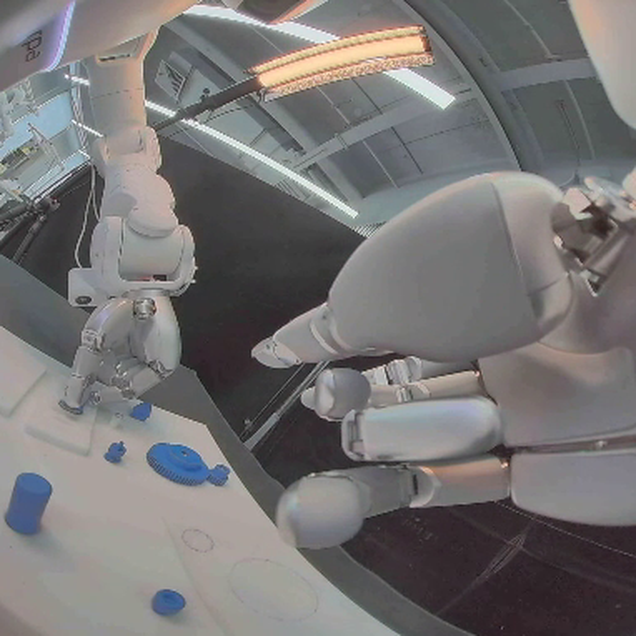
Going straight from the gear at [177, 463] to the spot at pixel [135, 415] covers 102 millimeters.
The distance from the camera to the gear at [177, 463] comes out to 190 millimeters.
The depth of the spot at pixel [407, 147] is 2113 millimeters.
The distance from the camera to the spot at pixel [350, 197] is 2808 millimeters.
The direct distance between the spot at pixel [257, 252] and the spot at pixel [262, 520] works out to 1187 millimeters.
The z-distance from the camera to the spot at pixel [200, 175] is 1188 millimeters.
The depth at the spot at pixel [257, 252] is 1194 millimeters.
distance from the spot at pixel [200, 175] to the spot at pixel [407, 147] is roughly 2012 millimeters
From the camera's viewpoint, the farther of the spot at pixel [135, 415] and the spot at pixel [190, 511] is the spot at pixel [135, 415].
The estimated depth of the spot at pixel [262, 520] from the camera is 180 millimeters.
